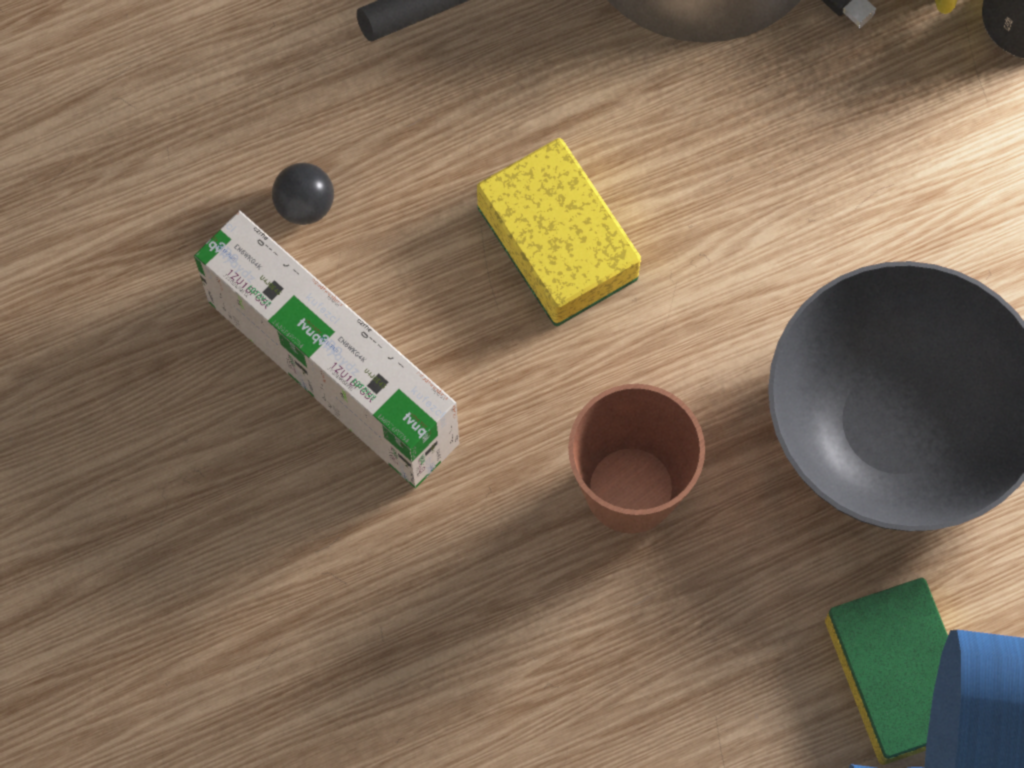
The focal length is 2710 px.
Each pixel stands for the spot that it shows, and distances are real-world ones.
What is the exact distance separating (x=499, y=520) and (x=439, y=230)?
7.75 inches

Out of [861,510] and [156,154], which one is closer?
[861,510]

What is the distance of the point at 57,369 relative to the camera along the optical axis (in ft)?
5.619

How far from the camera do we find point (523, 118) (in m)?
1.765

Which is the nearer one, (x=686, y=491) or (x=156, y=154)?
(x=686, y=491)

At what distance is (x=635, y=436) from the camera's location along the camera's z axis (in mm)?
1675

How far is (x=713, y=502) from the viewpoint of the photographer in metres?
1.684

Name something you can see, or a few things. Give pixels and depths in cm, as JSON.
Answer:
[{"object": "bowl", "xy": [903, 396], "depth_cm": 170.1}]

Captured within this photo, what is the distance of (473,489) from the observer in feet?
5.536

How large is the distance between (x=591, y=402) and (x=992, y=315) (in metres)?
0.263

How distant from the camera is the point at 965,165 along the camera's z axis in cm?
175.3

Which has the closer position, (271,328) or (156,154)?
(271,328)

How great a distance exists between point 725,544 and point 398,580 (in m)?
0.204

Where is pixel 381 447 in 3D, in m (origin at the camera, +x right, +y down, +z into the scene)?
(-0.080, 0.039, 1.666)

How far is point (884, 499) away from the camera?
1672 mm

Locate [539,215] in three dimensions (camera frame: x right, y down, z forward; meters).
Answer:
(0.017, -0.106, 1.702)

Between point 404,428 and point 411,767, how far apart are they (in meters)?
0.207

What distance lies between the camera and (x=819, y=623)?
166.1cm
